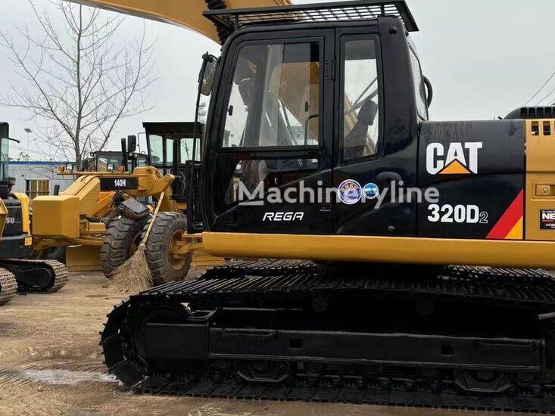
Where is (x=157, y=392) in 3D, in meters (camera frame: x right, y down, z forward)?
(-0.88, 1.37, 4.99)

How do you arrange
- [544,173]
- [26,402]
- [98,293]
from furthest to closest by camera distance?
[98,293] → [26,402] → [544,173]

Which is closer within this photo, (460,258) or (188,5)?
(460,258)

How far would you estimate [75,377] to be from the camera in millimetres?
5550

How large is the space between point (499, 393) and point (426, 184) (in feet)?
5.21

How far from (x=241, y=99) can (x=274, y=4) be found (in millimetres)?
1302

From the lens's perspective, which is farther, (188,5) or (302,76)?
(188,5)

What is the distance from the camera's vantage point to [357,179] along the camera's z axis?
444 centimetres

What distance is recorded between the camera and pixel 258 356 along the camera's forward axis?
189 inches

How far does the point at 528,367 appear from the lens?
14.3 feet

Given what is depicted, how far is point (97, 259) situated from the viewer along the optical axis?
41.0 ft

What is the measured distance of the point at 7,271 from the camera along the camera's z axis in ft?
31.4

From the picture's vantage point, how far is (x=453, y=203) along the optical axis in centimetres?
430

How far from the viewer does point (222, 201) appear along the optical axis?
478cm

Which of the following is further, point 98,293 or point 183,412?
point 98,293

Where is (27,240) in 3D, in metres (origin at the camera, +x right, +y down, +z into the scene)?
(-3.65, 0.48, 9.96)

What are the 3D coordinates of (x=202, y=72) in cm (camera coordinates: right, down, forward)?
(-55, -101, 484)

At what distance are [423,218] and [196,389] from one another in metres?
2.13

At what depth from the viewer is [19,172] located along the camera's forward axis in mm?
41670

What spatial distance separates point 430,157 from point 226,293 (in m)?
1.77

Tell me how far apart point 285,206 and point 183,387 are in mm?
1618

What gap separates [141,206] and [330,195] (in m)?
7.27

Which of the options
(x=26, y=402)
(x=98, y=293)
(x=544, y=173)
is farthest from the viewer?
(x=98, y=293)
